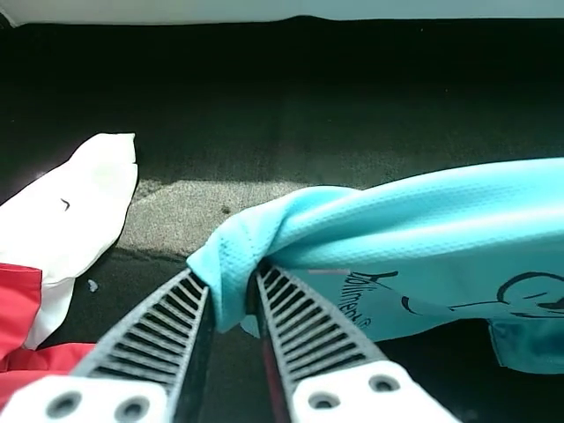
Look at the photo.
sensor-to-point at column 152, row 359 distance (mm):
86
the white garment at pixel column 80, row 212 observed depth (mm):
461
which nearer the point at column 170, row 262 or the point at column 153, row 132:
point at column 170, row 262
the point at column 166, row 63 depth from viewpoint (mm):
593
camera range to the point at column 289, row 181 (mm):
447
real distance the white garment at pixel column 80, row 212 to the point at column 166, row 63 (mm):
265
